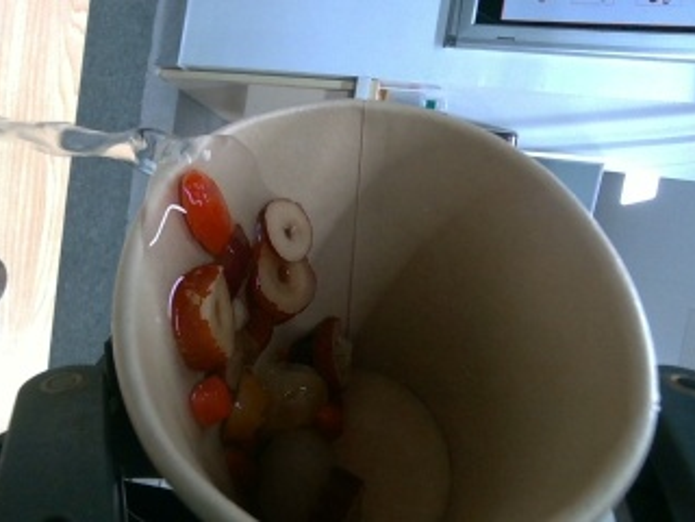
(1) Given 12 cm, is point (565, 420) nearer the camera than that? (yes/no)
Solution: Yes
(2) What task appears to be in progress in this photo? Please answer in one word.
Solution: Pouring
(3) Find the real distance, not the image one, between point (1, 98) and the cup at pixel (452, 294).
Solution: Around 40.6 cm
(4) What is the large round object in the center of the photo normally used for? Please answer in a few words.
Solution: Holding drinks
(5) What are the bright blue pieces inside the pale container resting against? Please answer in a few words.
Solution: The bright pieces are red, not blue; they rest against the container's inner wall.
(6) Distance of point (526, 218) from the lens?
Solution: Around 9.2 cm
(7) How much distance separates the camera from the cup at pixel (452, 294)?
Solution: Around 11.5 cm
